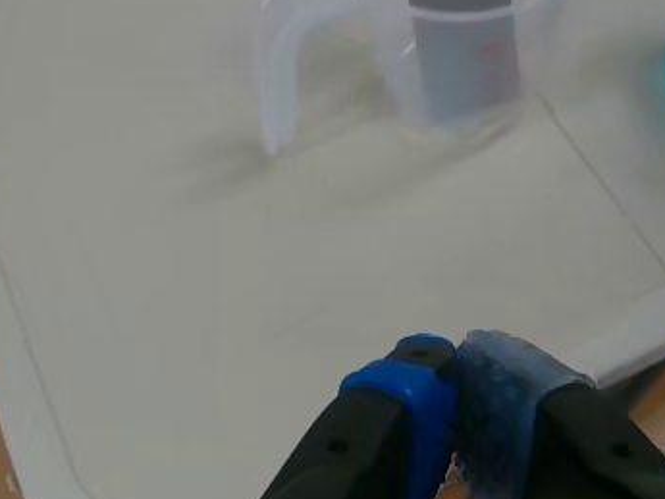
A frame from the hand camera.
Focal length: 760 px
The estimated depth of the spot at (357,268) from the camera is 32 cm.
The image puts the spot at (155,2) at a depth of 40 cm.
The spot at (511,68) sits 31 cm from the camera.
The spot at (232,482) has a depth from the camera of 28 cm.
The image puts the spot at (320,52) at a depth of 38 cm.
